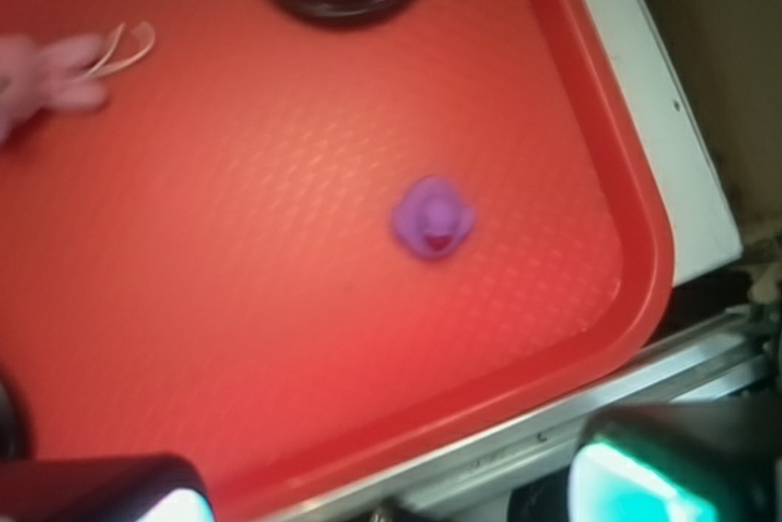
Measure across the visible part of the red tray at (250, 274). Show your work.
Real span ≈ 23.0 cm
Opposite edges: (312, 27), (312, 496)
Apparent span = 496 - 27 = 469 px
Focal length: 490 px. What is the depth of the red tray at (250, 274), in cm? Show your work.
Depth = focal length · real span / apparent span = 490 · 23.0 / 469 = 24.0 cm
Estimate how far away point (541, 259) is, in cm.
24.8
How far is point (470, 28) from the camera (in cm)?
24.7
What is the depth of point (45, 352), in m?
0.235
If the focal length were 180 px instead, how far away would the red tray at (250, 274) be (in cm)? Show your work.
Depth = focal length · real span / apparent span = 180 · 23.0 / 469 = 8.8 cm
